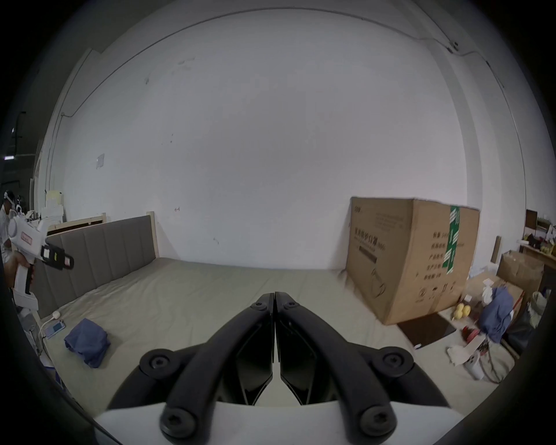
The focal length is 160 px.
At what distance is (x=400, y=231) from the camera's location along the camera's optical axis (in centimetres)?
49.1

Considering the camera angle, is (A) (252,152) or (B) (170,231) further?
(B) (170,231)

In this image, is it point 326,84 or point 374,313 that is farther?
point 326,84

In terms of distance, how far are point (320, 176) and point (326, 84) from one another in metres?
0.724

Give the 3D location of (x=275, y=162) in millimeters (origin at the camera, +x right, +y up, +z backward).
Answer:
(-17, 390, -1015)

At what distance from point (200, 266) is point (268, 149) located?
3.053 ft

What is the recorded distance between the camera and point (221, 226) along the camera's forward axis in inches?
43.47

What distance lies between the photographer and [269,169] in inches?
40.36

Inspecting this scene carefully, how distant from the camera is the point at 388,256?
22.07 inches

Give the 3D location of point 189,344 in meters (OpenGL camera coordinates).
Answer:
(-0.298, -0.409, -0.401)

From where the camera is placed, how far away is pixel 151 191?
110.2 centimetres

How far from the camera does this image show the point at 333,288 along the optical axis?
82.6 cm

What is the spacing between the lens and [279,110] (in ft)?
3.128

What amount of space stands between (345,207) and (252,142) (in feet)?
2.460

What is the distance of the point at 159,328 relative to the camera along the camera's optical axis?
1.428 ft

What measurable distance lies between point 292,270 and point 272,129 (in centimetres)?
94.3

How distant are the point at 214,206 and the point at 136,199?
0.840 m

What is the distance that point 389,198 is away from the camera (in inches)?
22.56

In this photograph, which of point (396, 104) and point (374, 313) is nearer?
point (374, 313)

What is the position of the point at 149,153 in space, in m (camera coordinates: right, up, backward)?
(-1.106, 0.603, -1.053)

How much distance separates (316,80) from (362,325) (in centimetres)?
149.5
